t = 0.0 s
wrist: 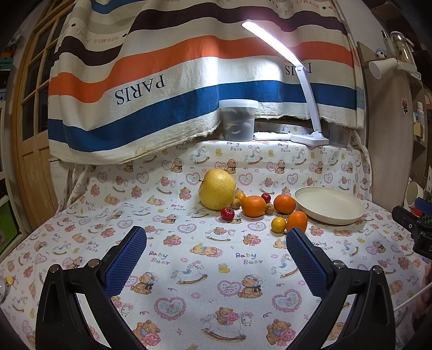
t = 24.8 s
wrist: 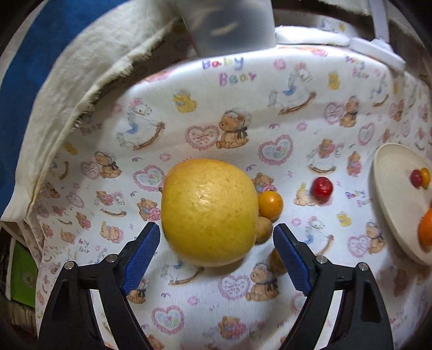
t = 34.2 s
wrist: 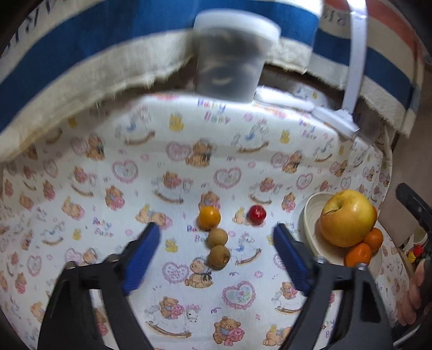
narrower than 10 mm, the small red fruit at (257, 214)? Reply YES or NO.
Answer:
NO
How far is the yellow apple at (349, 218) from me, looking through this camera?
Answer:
157 mm
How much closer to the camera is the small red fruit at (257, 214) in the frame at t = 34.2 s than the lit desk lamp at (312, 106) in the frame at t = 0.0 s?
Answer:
172 mm
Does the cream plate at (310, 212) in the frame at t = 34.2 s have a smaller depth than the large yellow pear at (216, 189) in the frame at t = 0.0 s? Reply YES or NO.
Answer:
YES
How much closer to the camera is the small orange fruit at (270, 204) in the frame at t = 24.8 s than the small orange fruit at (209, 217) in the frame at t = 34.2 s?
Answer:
50 mm
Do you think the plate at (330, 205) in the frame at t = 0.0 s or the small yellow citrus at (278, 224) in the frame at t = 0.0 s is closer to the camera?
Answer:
The small yellow citrus
